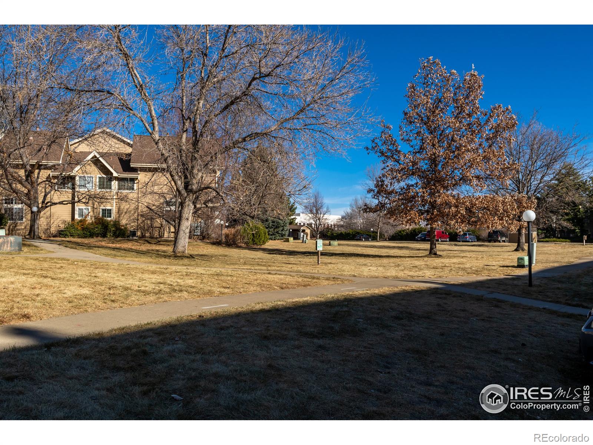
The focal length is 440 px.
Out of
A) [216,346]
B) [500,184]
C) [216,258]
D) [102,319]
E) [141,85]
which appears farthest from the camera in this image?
[500,184]

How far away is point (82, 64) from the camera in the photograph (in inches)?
616

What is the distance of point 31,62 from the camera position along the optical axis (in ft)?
49.8

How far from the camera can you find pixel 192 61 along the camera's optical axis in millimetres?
17016

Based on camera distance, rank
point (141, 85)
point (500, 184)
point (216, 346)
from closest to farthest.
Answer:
point (216, 346) < point (141, 85) < point (500, 184)

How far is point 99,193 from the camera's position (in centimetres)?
3155

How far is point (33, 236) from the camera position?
91.1ft

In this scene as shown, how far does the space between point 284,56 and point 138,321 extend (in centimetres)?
1257

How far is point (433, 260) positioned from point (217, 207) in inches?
471

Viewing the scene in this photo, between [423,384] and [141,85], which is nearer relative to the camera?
[423,384]

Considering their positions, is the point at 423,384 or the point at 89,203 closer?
the point at 423,384

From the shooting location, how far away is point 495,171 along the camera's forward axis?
2419cm

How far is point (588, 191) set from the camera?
157ft

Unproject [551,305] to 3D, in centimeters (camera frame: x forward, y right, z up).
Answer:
(959, 560, -183)

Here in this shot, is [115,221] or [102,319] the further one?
[115,221]

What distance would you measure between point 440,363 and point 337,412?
2022 mm

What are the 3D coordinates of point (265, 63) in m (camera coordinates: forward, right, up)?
(16.69, -1.17, 6.08)

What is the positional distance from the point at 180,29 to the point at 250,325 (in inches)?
545

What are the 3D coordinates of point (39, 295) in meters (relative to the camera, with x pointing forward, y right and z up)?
(8.21, -4.83, -1.37)

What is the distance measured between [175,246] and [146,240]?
1106 centimetres

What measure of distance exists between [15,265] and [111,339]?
859cm

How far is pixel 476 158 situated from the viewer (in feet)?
76.4

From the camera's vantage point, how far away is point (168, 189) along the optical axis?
3072cm
